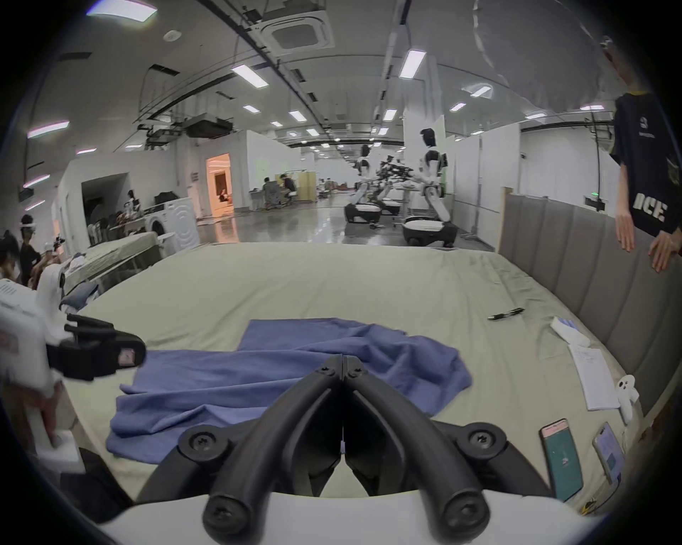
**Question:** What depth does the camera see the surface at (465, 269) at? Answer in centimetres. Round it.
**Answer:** Approximately 73 cm.

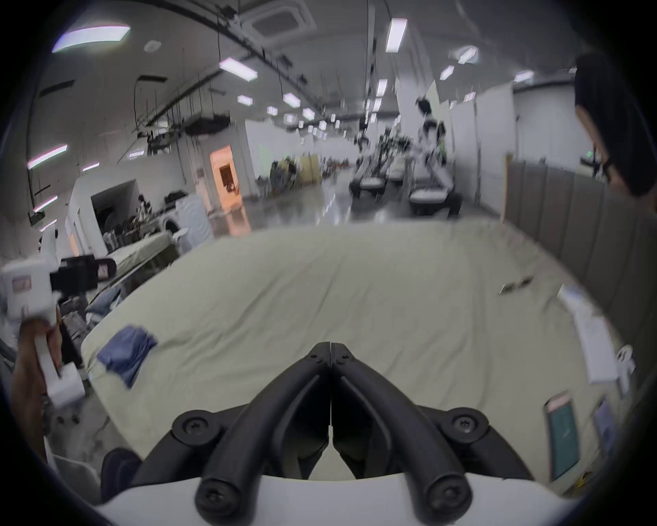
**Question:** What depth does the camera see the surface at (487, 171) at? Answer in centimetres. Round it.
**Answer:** Approximately 208 cm.

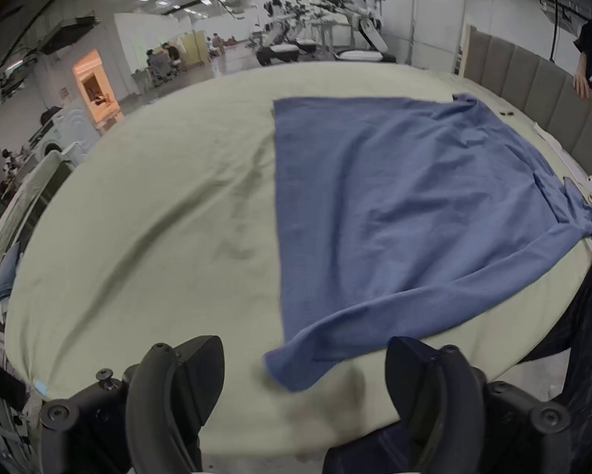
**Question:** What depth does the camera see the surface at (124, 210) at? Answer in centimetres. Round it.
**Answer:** Approximately 23 cm.

